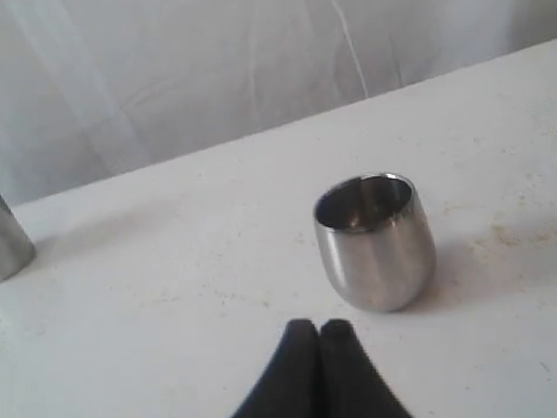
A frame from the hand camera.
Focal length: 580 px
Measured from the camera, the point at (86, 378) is 42.2 cm away.
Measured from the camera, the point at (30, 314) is 52.7 cm away.
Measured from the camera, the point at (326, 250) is 36.4 cm away.
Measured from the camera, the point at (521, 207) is 42.6 cm away.
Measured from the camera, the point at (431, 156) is 53.4 cm away.
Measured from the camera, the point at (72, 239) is 63.6 cm away.
